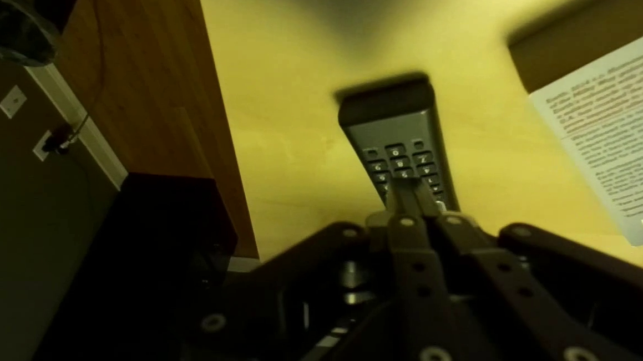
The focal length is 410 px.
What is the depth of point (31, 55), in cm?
124.2
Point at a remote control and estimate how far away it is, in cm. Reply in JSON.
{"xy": [389, 124], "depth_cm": 20.8}
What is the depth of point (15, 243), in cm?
158.9
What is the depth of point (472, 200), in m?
0.299
